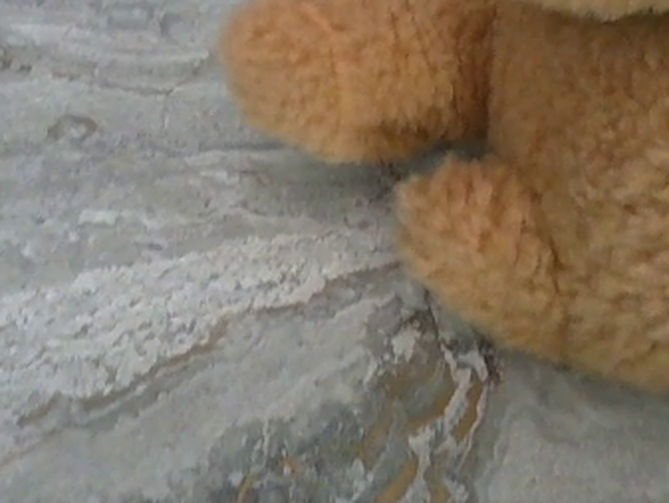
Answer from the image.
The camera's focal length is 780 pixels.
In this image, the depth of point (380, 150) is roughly 8.0 in.
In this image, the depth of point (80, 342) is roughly 7.6 in.
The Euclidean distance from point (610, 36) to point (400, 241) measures 2.7 in.
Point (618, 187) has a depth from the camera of 6.0 in.
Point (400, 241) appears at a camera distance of 7.6 in.
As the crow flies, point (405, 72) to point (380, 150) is 0.9 in.
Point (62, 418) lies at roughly 7.1 in from the camera.
